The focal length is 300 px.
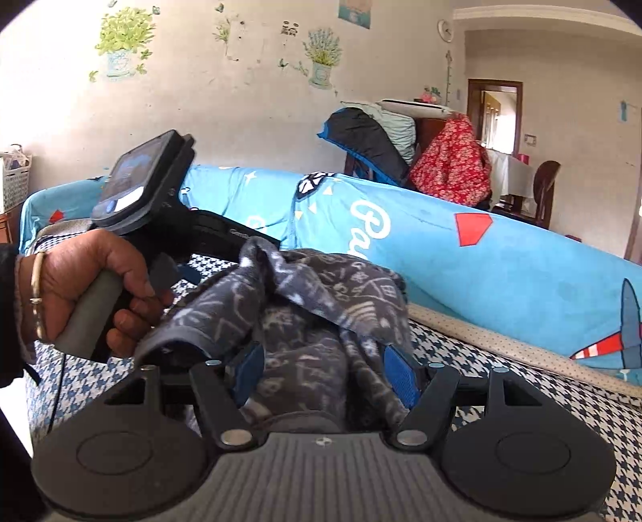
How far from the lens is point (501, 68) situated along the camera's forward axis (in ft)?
8.86

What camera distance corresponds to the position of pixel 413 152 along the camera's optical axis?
4.683 feet

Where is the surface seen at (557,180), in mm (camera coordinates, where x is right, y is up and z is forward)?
(2862, 1201, 2659)

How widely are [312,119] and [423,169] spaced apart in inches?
30.88

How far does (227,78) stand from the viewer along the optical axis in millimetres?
1295

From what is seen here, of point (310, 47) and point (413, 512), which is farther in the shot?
point (310, 47)

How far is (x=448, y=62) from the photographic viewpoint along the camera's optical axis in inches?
86.27

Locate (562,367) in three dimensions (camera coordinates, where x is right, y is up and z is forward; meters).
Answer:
(0.322, -0.118, 0.293)

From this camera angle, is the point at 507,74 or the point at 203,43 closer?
the point at 203,43

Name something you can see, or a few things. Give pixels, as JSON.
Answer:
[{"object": "white basket", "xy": [14, 177]}]

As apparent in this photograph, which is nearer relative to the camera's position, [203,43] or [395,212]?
[395,212]

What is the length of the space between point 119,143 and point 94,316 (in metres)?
1.45

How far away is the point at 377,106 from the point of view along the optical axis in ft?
4.65

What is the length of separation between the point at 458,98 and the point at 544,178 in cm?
163.5

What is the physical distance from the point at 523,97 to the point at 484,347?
407.8cm

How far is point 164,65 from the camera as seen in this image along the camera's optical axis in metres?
1.07

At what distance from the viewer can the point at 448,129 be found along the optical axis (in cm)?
116.5

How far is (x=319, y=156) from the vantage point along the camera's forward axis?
182.1 cm
